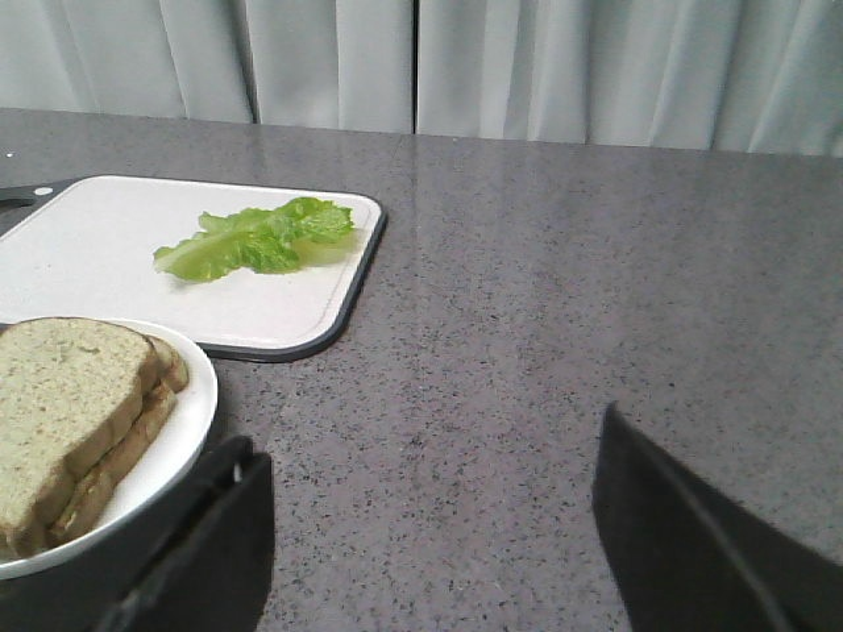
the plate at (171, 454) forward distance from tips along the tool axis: 0.197 m
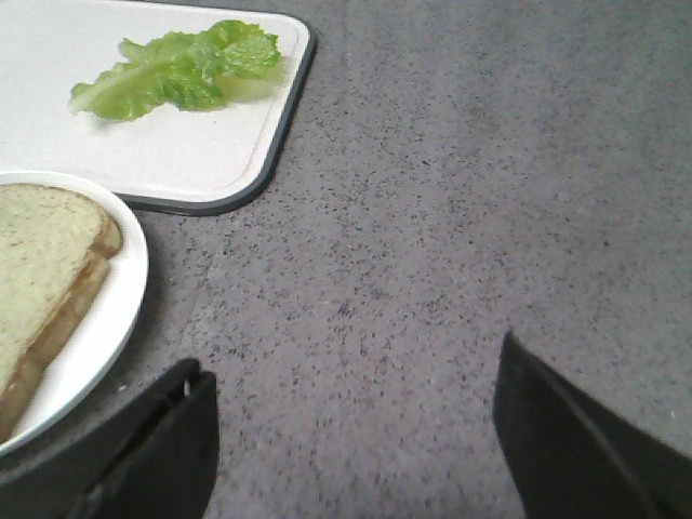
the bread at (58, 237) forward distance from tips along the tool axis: 0.170 m
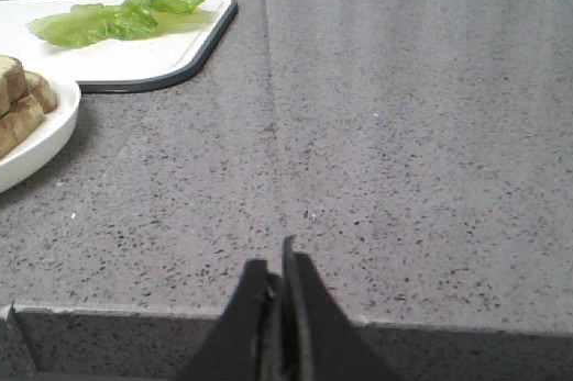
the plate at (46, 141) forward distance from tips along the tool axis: 0.167 m
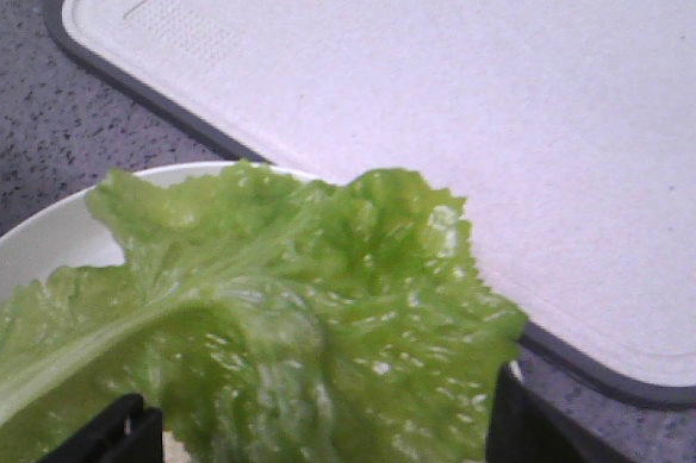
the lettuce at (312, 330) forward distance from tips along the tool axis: 0.029 m
